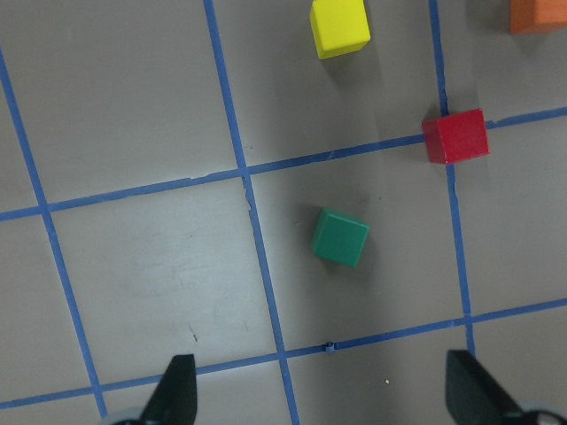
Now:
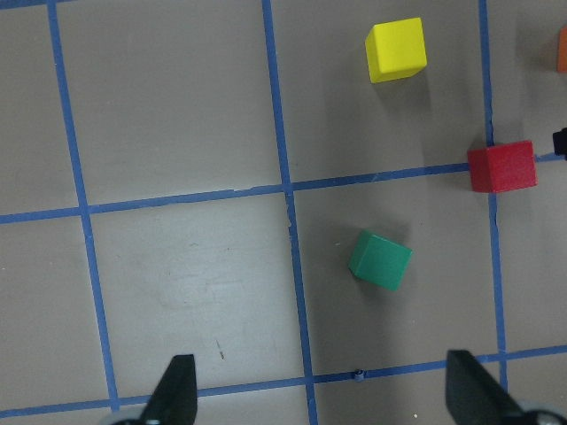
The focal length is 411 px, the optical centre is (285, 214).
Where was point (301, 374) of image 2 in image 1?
[274, 351]
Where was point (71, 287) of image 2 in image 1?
[41, 284]
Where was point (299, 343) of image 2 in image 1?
[269, 322]
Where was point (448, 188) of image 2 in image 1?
[405, 160]
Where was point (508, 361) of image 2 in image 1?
[473, 324]
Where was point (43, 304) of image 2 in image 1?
[17, 302]
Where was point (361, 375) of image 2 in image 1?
[332, 347]
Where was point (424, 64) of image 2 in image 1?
[368, 38]
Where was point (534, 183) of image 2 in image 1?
[487, 151]
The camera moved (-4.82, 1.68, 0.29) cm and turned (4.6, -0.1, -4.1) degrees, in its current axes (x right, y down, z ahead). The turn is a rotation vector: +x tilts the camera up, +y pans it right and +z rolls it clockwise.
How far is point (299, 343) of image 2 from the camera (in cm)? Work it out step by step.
In image 1: (269, 322)
Lens distortion: small
With the camera's turn undone = (269, 322) rotated by (-4.6, 0.1, 4.1) degrees = (260, 357)
Disparity in x = 260 - 299 = -39 px
Pixels from centre = 260 - 285 = -25 px
Depth = (focal length × move right - pixels from centre × move ahead) / disparity = (411 × (-4.82) - (-25) × 0.29) / (-39) = (-1981.02 - (-7.25)) / (-39) = -1973.77 / (-39) = 50.6 cm
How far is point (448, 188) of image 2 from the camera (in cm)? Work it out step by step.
In image 1: (405, 160)
Lens distortion: small
With the camera's turn undone = (405, 160) rotated by (-4.6, 0.1, 4.1) degrees = (407, 202)
Disparity in x = 407 - 448 = -41 px
Pixels from centre = 407 - 285 = 122 px
Depth = (focal length × move right - pixels from centre × move ahead) / disparity = (411 × (-4.82) - 122 × 0.29) / (-41) = (-1981.02 - 35.38) / (-41) = -2016.4 / (-41) = 49.2 cm
